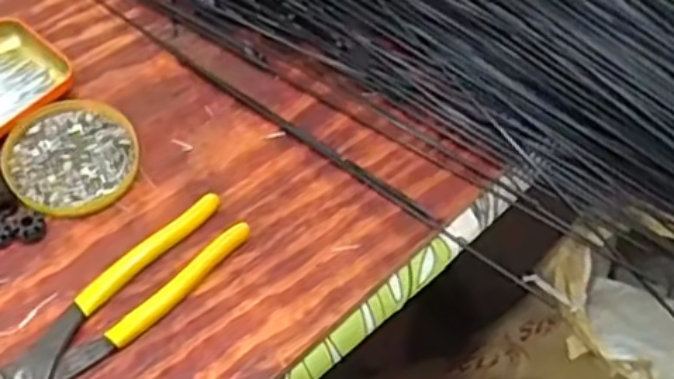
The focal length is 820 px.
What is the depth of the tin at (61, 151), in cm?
53.3
